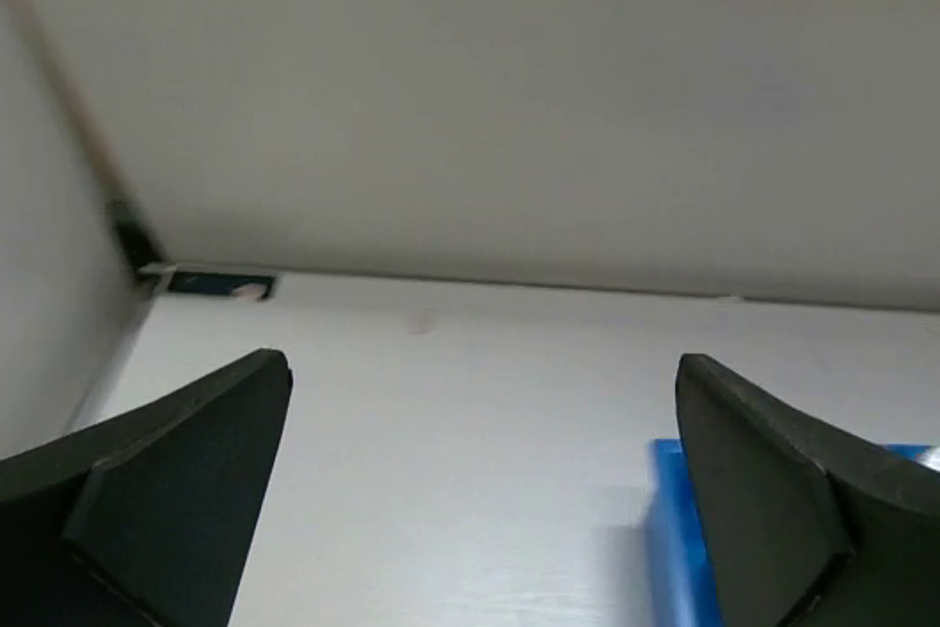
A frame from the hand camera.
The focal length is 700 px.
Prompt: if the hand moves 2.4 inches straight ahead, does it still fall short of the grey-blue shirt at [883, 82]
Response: not visible

